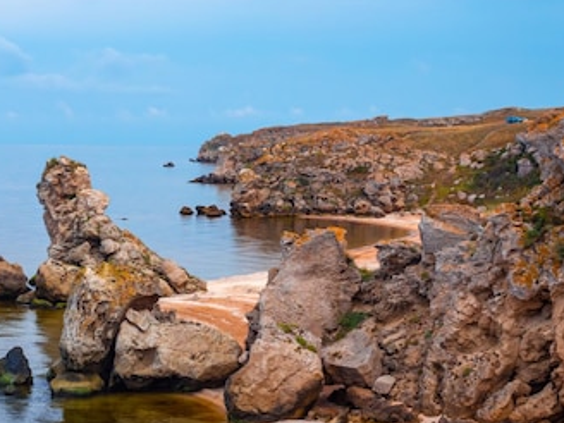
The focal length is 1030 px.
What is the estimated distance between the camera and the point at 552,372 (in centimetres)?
3368

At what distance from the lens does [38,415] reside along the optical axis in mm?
39763

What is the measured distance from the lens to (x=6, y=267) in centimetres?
6747

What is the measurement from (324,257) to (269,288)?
105 inches

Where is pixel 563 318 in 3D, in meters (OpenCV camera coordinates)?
(8.91, 3.39, 33.26)

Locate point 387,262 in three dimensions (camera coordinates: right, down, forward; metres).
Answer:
(4.33, 2.07, 42.62)

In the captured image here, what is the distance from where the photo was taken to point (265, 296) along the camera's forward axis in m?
42.9

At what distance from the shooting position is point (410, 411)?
35.9 meters

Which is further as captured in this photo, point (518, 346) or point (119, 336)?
point (119, 336)

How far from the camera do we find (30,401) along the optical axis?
137ft

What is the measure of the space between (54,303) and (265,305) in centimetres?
2651

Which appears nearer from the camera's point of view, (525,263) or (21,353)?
(525,263)

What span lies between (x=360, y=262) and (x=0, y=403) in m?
33.1

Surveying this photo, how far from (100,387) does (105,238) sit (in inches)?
935

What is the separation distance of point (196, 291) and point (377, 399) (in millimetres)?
29351

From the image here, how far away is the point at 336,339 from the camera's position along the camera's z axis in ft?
135

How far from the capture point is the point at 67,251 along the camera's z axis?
67.7m

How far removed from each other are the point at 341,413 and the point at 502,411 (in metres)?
6.19

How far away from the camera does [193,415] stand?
40034mm

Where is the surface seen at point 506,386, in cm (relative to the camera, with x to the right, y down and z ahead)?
(738, 573, 3457)
